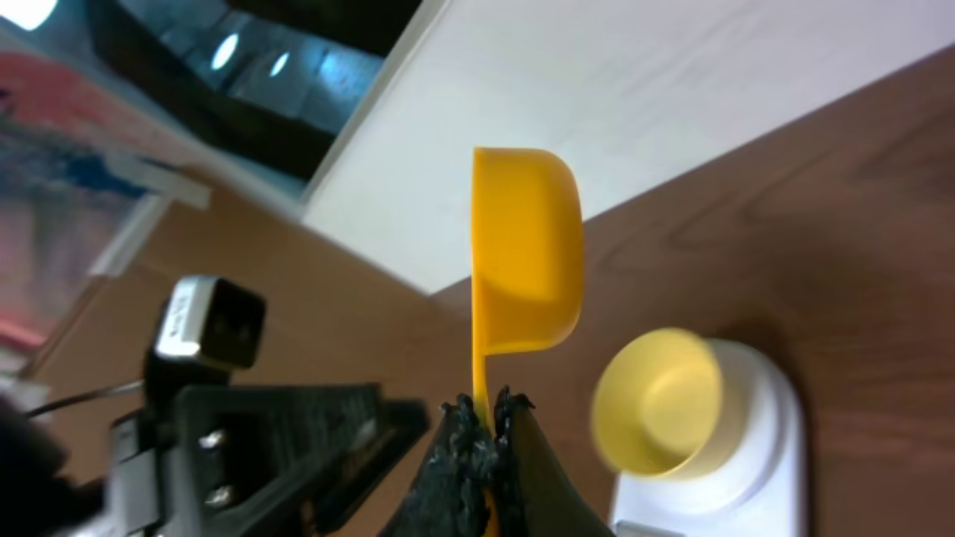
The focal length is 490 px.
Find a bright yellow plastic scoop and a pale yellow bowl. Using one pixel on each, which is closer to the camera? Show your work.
Bright yellow plastic scoop: at (525, 202), depth ≈ 12.4 cm
Pale yellow bowl: at (667, 409), depth ≈ 40.9 cm
Depths: 12.4 < 40.9
Answer: bright yellow plastic scoop
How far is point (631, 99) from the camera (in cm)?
54.9
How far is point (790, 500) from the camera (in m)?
0.317
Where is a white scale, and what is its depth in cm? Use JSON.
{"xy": [740, 501], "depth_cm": 33.8}
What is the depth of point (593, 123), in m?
0.595
